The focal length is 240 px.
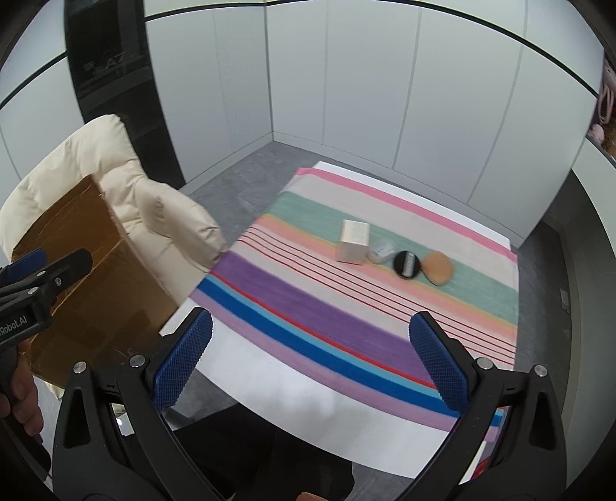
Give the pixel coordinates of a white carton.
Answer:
(353, 242)

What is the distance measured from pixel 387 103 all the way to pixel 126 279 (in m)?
1.239

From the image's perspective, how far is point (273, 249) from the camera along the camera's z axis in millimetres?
418

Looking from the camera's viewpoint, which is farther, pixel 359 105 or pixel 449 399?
pixel 359 105

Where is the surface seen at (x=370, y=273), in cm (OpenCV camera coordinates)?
(10.3, 5.0, 38.8)

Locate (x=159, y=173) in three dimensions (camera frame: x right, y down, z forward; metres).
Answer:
(-0.767, -0.357, 1.006)

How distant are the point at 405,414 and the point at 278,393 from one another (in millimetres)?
176

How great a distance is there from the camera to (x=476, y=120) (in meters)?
0.774

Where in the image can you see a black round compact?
(407, 264)

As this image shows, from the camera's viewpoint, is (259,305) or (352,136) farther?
(352,136)

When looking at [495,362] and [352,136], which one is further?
[352,136]

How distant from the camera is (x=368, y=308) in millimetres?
346

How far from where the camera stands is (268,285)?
371mm

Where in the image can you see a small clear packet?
(381, 251)

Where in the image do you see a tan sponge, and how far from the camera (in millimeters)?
(437,268), 374 millimeters

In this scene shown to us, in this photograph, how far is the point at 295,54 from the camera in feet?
3.447

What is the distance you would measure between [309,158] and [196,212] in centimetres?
119.6

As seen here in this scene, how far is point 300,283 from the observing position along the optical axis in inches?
14.81

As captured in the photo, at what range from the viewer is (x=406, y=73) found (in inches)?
32.54

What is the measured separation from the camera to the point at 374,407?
25.1 centimetres

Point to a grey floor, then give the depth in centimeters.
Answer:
(239, 174), 136.4 centimeters

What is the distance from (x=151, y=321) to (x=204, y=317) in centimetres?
29.1
